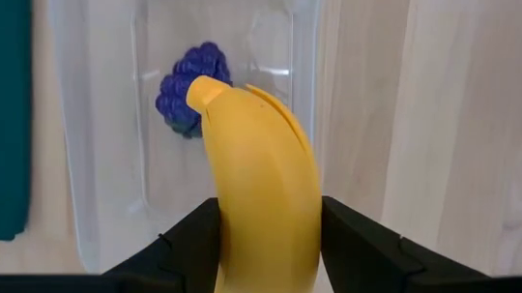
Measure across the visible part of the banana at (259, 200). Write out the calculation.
Physical size ≈ 2.9 cm
Edge pixels: (220, 205), (320, 194)
Apparent size = √((320 − 220)² + (205 − 194)²) = 101 px
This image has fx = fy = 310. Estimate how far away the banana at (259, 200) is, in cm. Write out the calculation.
Distance = focal length × physical size ÷ apparent size = 310 × 2.9 ÷ 101 = 8.9 cm
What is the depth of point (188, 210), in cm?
25.8
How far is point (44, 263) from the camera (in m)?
0.277
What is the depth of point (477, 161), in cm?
23.6
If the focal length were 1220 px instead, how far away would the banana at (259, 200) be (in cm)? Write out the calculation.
Distance = focal length × physical size ÷ apparent size = 1220 × 2.9 ÷ 101 = 35.0 cm
